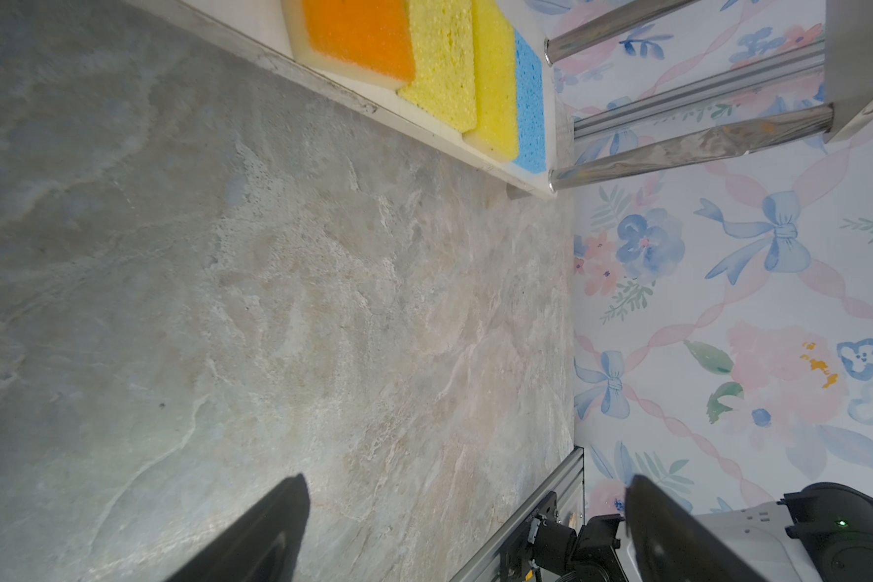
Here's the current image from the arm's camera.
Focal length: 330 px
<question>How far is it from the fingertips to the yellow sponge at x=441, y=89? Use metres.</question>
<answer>0.238 metres</answer>
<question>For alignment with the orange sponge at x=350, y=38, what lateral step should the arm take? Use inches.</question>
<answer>left 2.2 inches</answer>
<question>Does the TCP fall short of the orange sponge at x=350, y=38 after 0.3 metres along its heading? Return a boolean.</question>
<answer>false</answer>
